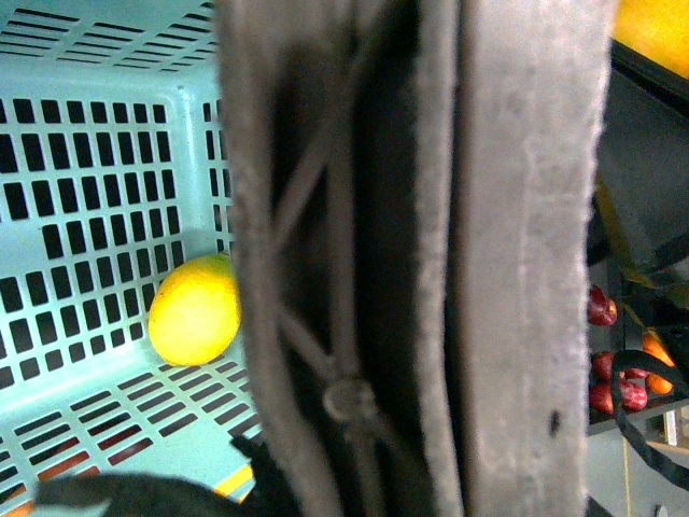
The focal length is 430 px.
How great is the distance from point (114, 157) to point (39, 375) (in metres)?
0.153

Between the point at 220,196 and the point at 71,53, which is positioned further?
the point at 220,196

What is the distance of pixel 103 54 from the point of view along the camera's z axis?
0.770ft

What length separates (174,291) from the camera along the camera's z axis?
11.74 inches

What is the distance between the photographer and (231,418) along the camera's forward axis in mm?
275

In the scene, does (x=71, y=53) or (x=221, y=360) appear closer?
(x=71, y=53)

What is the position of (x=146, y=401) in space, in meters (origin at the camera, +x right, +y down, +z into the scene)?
(-0.134, 0.093, 0.291)

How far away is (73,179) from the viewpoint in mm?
273

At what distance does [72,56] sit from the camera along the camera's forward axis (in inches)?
9.17

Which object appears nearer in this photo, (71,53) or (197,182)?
(71,53)

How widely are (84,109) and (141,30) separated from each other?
0.096 m

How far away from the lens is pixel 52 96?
0.842 feet

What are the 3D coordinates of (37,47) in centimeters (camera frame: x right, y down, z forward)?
(-15.2, -10.7, 21.2)

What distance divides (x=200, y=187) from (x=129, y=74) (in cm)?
8.9

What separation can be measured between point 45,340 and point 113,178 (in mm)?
118

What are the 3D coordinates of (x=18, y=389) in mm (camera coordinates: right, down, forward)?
(-210, 81, 275)

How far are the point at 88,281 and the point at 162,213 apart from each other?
0.069 metres

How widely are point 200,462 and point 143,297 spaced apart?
13.8 centimetres

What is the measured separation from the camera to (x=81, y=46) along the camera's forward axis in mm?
219

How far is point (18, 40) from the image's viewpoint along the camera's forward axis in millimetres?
200

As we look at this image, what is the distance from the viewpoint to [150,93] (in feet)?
0.897
